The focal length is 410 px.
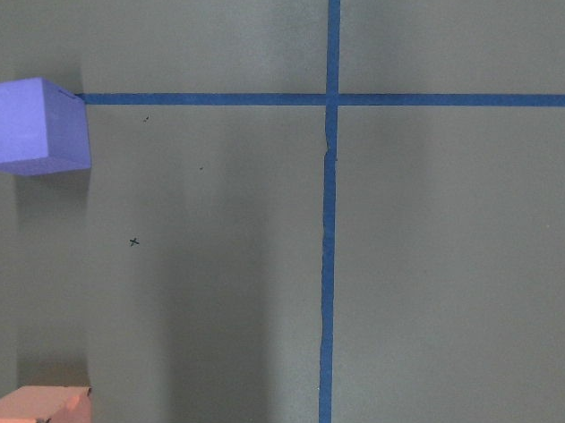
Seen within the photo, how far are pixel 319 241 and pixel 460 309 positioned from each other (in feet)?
0.42

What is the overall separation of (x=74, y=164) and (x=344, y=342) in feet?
0.87

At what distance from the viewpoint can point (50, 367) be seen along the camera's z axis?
354mm

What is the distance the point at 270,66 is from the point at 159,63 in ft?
0.32

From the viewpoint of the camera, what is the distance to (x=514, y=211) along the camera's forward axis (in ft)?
1.11

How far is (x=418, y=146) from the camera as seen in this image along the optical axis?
344 mm

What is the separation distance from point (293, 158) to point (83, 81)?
0.20 m

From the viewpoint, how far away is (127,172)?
35.6 cm

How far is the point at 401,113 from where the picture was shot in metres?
0.35

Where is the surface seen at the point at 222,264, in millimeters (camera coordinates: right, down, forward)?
(-51, 45, 349)

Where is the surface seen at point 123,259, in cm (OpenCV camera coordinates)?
(-13.6, 4.1, 35.4)

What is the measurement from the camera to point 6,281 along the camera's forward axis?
1.175ft

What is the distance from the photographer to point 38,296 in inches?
14.03

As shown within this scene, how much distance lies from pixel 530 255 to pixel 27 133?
39.9 centimetres

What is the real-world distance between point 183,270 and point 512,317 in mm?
274

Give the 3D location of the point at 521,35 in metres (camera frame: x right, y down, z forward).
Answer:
(0.199, -0.147, 0.342)

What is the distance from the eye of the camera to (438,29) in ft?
1.14

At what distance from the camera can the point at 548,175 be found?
1.109 feet
